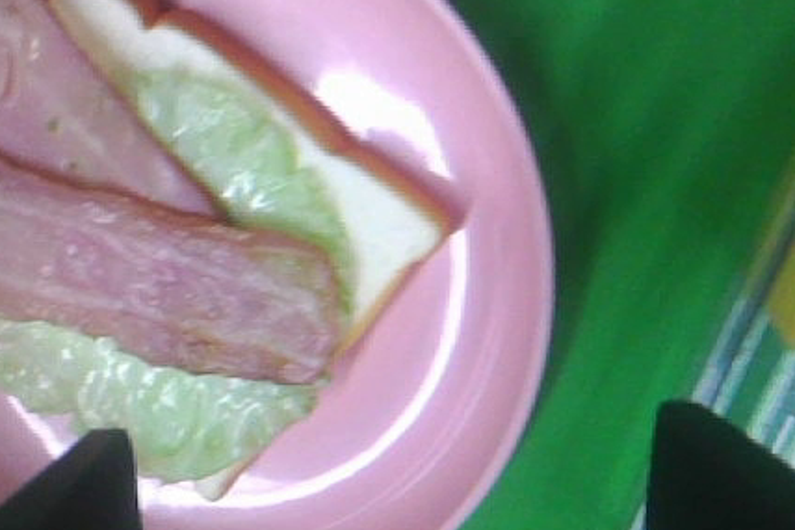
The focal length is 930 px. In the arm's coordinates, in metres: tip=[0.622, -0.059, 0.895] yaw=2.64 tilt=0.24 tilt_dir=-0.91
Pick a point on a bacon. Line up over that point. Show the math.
Bacon: pixel (199, 294)
Where the gripper would land: (477, 223)
Error right in the image: about -0.071 m
Error up in the image: about -0.017 m
Image right, in the arm's axes = (cos(yaw), sin(yaw)) = (cos(2.64), sin(2.64)) = (-0.877, 0.481)
Image up, in the arm's axes = (-sin(yaw), cos(yaw)) = (-0.481, -0.877)
Move = error right * image right + error up * image up = -0.071 * (-0.877, 0.481) + (-0.017) * (-0.481, -0.877) = (0.070, -0.019) m
New position = tip + move = (0.622, -0.059) + (0.070, -0.019) = (0.692, -0.078) m
Length of the move = sqrt(0.070^2 + (-0.019)^2) = 0.073 m
Already lined up (within 0.02 m)? 0.073 >= 0.02, so no
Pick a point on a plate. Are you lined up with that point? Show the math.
Plate: pixel (364, 484)
Where the gripper would land: (477, 223)
Error right in the image: about -0.030 m
Error up in the image: about -0.081 m
Image right, in the arm's axes = (cos(yaw), sin(yaw)) = (cos(2.64), sin(2.64)) = (-0.877, 0.481)
Image up, in the arm's axes = (-sin(yaw), cos(yaw)) = (-0.481, -0.877)
Move = error right * image right + error up * image up = -0.030 * (-0.877, 0.481) + (-0.081) * (-0.481, -0.877) = (0.065, 0.057) m
New position = tip + move = (0.622, -0.059) + (0.065, 0.057) = (0.687, -0.002) m
Length of the move = sqrt(0.065^2 + 0.057^2) = 0.086 m
Lined up (within 0.02 m)? 0.086 >= 0.02, so no
